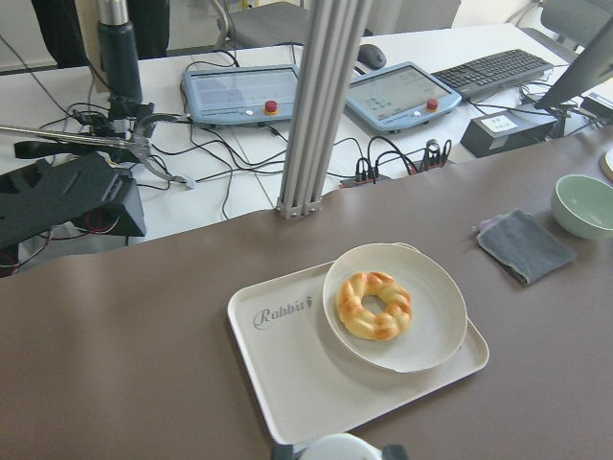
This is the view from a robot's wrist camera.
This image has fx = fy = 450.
Tell me which of the surface at (206, 344) and the surface at (245, 103) is more distant from the lens.

The surface at (245, 103)

Find the distance between the surface at (580, 114) and the camera.

48.1 inches

From this vantage point, how far off is the surface at (547, 57)?

58.9 inches

